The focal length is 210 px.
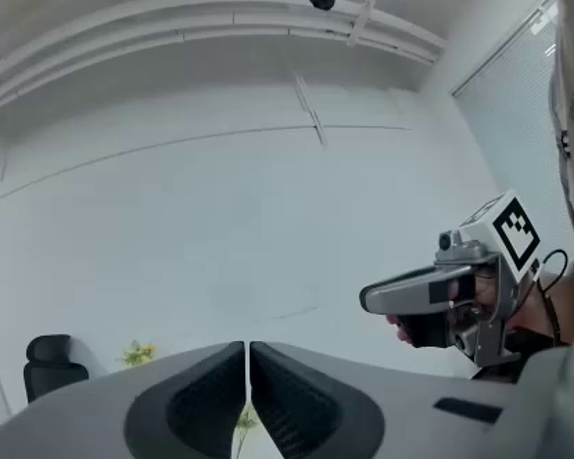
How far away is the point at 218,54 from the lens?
4.071 ft

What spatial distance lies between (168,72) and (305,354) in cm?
173.3

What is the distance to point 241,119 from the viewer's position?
3.749 feet

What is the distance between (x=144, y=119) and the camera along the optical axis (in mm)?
999

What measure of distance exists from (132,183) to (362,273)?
132.7 cm

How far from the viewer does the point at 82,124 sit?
0.889 meters

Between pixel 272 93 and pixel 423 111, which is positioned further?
pixel 423 111

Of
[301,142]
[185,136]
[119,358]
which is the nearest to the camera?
[119,358]

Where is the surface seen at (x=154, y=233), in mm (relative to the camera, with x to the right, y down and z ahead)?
(-642, 16, 893)

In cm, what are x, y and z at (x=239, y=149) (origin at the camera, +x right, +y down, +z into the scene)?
(-25.4, -44.8, 109.6)

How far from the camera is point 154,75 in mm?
1083

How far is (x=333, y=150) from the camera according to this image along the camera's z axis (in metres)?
1.241

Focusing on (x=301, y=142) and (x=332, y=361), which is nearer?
(x=332, y=361)

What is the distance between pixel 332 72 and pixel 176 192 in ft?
4.784

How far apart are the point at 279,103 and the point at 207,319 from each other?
1323 mm

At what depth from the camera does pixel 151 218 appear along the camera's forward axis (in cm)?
90.3

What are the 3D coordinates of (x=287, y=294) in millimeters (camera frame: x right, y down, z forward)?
(8, 316, 992)

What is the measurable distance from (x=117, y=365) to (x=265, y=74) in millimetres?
1980

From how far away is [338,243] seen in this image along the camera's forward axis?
1116mm

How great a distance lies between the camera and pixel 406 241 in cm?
123.4

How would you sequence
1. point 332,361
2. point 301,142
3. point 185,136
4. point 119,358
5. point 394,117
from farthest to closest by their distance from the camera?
point 394,117
point 301,142
point 185,136
point 119,358
point 332,361

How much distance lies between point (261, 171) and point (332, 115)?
65.6 cm
